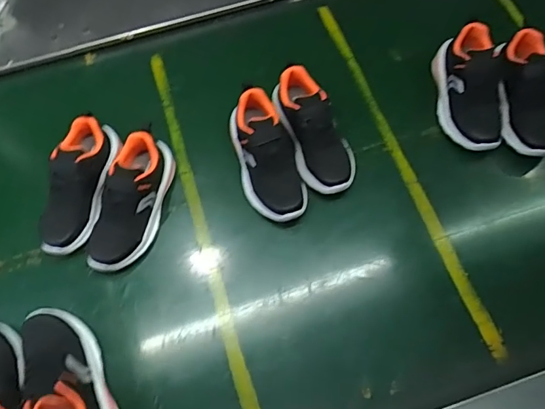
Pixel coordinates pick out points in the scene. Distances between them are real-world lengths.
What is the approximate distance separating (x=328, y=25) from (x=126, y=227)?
1.834ft

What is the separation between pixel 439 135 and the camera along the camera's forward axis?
2.821 ft

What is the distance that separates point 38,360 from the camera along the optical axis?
61.3cm

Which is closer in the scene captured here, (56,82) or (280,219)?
(280,219)

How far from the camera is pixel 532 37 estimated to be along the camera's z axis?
78.9cm

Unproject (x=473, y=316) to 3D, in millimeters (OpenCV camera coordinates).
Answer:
(298, 166, 708)

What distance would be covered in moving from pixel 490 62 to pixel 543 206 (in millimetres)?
673

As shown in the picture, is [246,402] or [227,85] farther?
[227,85]

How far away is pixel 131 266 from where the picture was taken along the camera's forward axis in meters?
0.717

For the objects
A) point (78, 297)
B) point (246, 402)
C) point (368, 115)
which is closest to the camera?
point (246, 402)

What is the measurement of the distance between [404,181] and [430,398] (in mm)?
336

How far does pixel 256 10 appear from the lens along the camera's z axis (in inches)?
36.74

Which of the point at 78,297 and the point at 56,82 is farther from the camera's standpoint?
the point at 56,82

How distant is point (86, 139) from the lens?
0.756m

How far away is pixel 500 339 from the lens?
2.225 ft

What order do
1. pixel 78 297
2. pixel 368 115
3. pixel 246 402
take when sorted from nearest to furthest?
pixel 246 402
pixel 78 297
pixel 368 115

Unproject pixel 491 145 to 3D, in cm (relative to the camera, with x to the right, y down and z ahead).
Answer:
(35.7, -9.7, 77.9)

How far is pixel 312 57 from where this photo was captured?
85.6 centimetres

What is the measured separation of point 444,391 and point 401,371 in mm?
60

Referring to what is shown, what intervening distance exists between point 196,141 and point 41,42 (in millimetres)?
376

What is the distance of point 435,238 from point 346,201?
15.1 cm

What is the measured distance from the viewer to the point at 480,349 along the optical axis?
67.6cm

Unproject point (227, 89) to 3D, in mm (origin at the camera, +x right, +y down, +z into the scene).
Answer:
(-84, -213, 857)
